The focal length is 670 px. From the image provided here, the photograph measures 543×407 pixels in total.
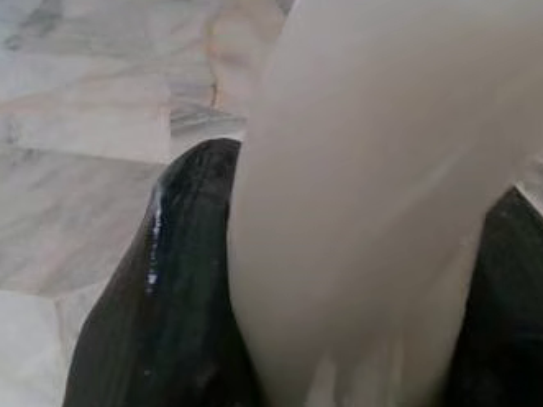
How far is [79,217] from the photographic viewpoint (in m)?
1.01

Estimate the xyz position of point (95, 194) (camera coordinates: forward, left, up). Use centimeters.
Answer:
(104.4, 28.0, 1.5)

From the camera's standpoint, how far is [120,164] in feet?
3.58

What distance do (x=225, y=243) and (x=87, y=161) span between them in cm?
108.5

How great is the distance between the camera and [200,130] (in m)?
1.15

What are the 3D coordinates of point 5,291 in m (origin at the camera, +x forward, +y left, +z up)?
(0.919, 0.372, -0.122)

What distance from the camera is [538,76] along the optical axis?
0.07 m

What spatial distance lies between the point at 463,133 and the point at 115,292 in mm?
39

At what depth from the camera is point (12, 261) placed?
954 mm

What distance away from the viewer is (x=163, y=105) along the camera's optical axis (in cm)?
120.4

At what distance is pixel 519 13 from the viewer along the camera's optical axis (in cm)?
6.2

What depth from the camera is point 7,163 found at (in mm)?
1105

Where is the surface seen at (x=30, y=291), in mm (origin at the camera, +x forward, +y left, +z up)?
(918, 337, -122)

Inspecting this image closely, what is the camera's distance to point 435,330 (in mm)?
65
